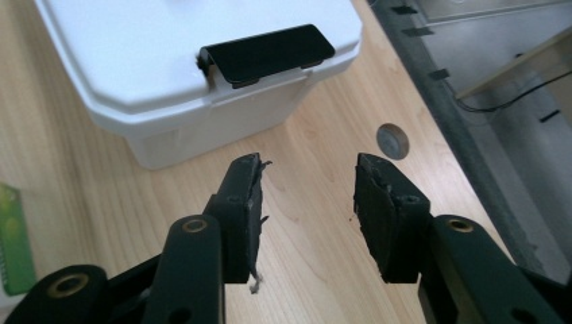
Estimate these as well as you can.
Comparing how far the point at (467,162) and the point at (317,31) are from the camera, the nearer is the point at (317,31).
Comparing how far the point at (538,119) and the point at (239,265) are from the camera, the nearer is the point at (239,265).
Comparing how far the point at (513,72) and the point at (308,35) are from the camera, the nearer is the point at (308,35).
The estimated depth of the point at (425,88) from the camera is 1.36m.
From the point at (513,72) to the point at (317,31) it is 1.46m.
